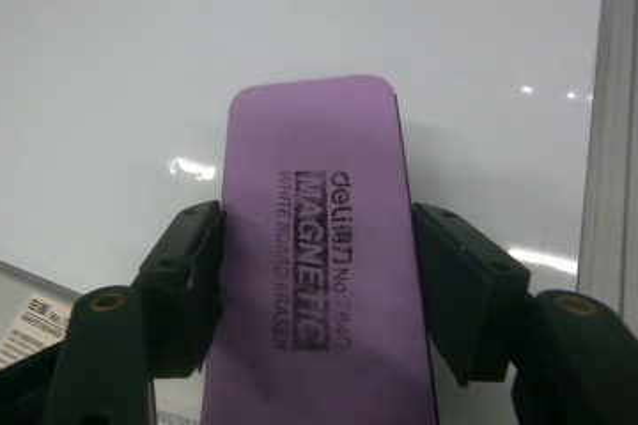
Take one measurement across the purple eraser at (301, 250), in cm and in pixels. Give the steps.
Physical size: about 4.2 cm
Endpoints: (225, 250), (413, 250)
Size in the image = 413 - 225 = 188 px
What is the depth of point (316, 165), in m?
0.093
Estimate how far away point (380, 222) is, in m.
0.087
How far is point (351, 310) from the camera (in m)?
0.081
